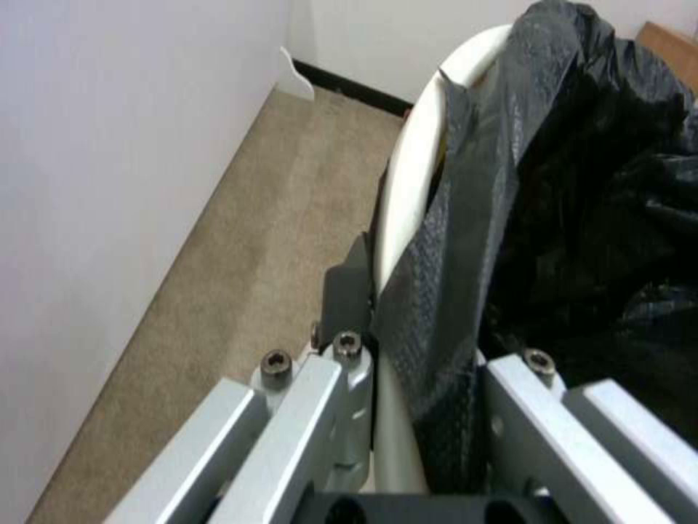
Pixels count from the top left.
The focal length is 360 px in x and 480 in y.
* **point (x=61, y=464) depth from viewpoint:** 41.7 cm
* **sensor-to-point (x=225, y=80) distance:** 62.3 cm
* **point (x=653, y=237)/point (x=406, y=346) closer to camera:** point (x=406, y=346)
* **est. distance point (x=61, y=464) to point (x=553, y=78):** 55.6 cm
